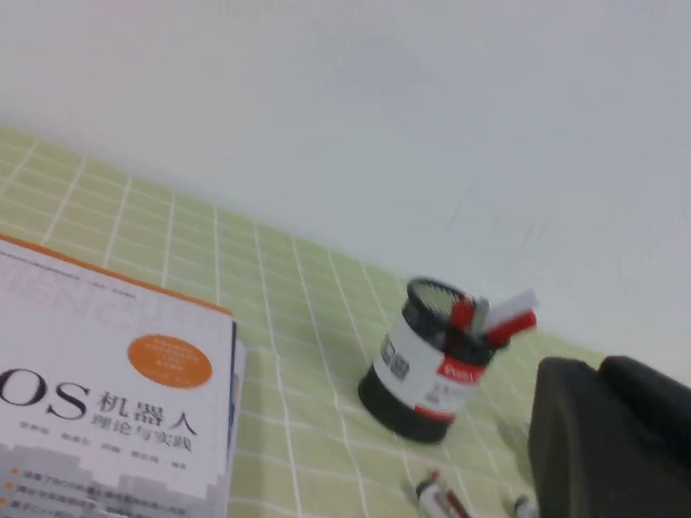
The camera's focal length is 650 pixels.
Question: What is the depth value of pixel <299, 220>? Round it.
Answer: The distance between the lens and pixel <299, 220> is 31 inches.

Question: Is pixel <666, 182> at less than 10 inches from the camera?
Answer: no

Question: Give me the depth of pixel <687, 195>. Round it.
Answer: The picture puts pixel <687, 195> at a depth of 33 inches.

